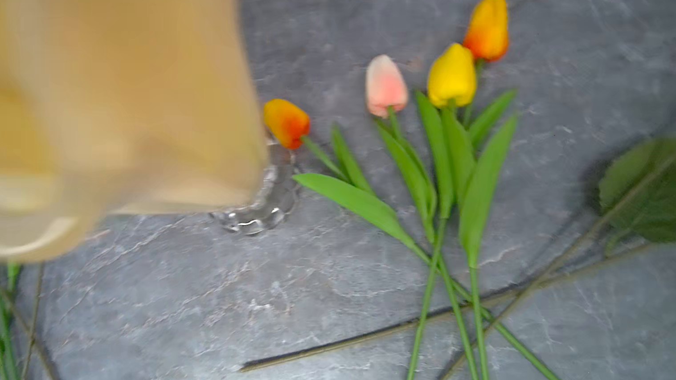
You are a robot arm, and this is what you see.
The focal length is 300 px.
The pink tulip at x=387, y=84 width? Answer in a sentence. The estimated width of the pink tulip at x=387, y=84 is 33 mm.
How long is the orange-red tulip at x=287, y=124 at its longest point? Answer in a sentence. The physical length of the orange-red tulip at x=287, y=124 comes to roughly 43 mm.
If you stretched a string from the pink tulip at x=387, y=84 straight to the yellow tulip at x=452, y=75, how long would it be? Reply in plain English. Straight-line distance, the pink tulip at x=387, y=84 to the yellow tulip at x=452, y=75: 49 mm.
